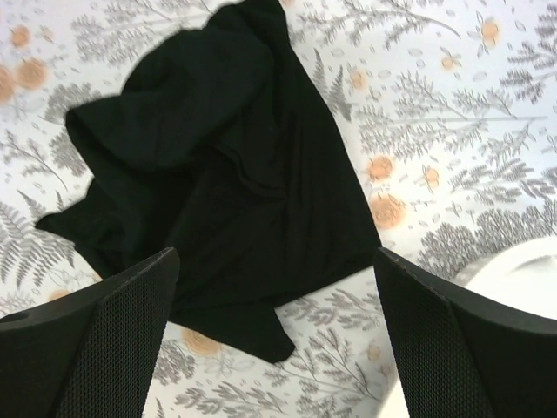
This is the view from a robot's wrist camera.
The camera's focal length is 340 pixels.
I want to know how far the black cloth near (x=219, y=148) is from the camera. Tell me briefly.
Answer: Maybe 22.5 centimeters.
